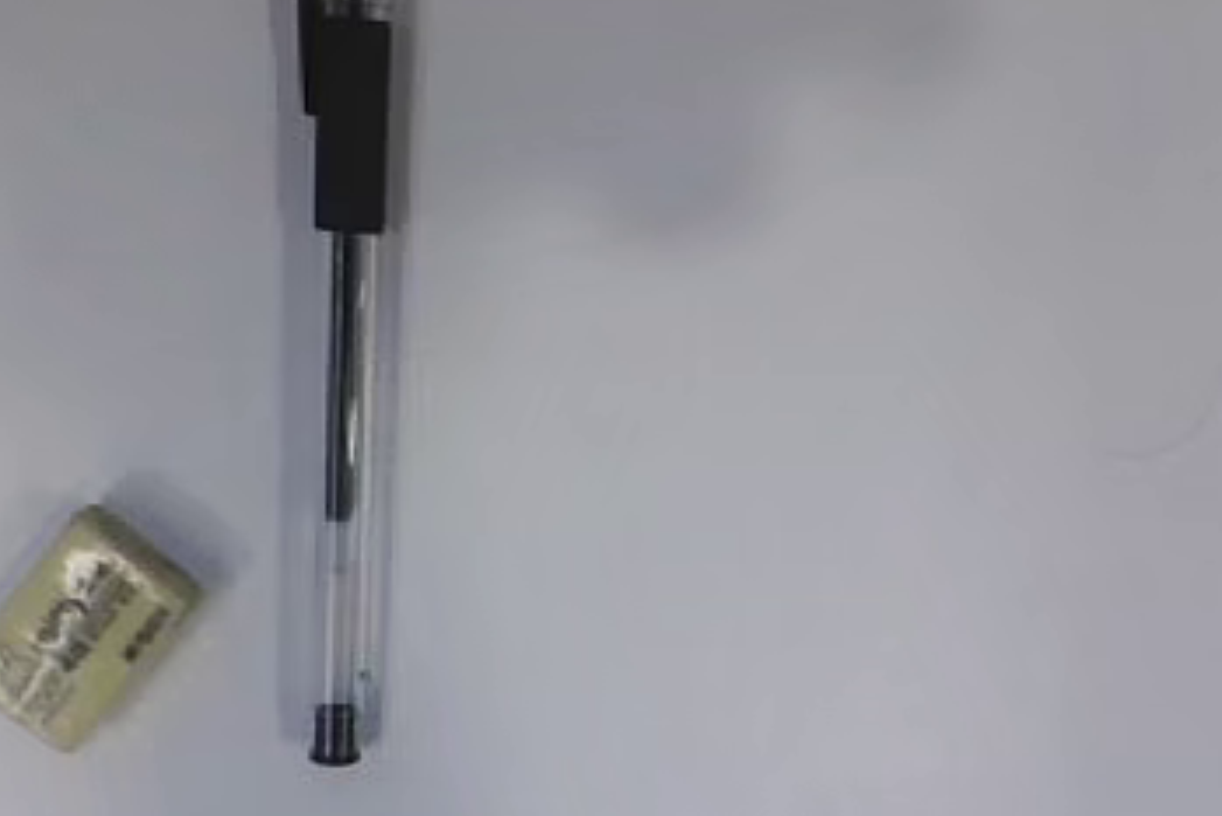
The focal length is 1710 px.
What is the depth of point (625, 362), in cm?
26.4
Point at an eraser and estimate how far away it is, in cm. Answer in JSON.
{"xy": [78, 621], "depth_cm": 26.2}
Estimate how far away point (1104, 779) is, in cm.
27.8
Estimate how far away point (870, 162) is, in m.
0.26
